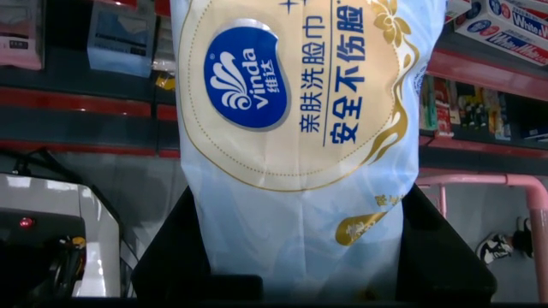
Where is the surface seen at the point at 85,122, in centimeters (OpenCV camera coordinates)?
(-63.2, -12.0, 95.1)

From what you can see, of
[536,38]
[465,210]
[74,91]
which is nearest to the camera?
[536,38]

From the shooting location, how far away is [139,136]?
100.8cm

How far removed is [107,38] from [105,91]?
110 millimetres

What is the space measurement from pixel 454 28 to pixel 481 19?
0.03 metres

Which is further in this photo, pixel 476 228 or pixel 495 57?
pixel 476 228

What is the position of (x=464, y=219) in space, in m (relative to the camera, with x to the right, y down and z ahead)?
(1.127, 0.358, 1.624)

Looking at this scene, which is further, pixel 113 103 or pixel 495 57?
pixel 113 103

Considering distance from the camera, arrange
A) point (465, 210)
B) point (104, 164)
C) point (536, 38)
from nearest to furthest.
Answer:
1. point (536, 38)
2. point (104, 164)
3. point (465, 210)

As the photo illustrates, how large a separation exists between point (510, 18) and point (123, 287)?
1106 millimetres

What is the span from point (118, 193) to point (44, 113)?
0.36m

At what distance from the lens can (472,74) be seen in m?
0.43

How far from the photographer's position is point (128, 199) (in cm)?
108.0

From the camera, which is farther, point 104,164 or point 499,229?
point 499,229

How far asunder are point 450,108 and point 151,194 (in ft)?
3.78

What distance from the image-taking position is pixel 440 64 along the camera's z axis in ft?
1.33

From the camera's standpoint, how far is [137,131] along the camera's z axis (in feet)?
3.29

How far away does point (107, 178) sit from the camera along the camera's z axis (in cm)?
105.4

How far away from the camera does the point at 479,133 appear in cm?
101.7

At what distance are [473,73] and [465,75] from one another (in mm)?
13

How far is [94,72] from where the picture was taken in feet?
2.00

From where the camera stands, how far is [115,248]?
84.3cm

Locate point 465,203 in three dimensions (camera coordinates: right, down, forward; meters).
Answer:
(1.138, 0.265, 1.632)
